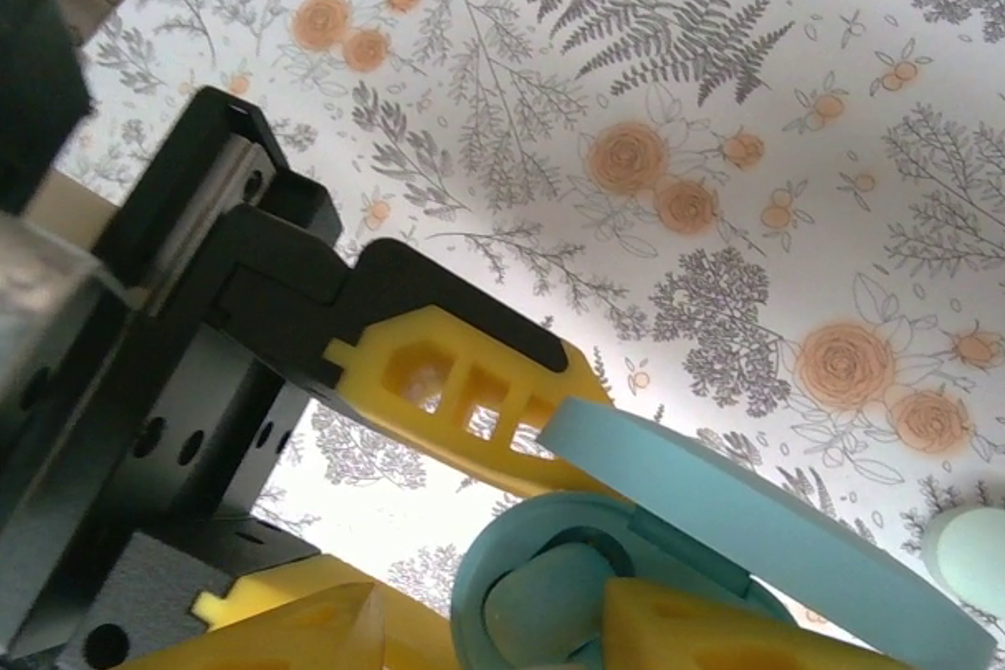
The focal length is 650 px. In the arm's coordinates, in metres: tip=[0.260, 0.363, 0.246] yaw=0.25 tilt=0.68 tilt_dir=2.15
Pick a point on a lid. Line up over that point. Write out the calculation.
Lid: at (738, 513)
Going straight down, the gripper lands at: (497, 605)
Gap right in the image: about 0.033 m
Gap up in the image: about 0.013 m
Image right, in the arm's axes = (cos(yaw), sin(yaw)) = (cos(0.25), sin(0.25)) = (0.969, 0.247)
Image up, in the arm's axes = (-sin(yaw), cos(yaw)) = (-0.247, 0.969)
Move = gap right * image right + gap up * image up = 0.033 * (0.969, 0.247) + 0.013 * (-0.247, 0.969) = (0.029, 0.021) m
Goal = tip + move = (0.260, 0.363) + (0.029, 0.021) = (0.289, 0.384) m
Length of the move = sqrt(0.029^2 + 0.021^2) = 0.036 m
Lined up to begin with (within 0.02 m)? 0.036 >= 0.02, so no
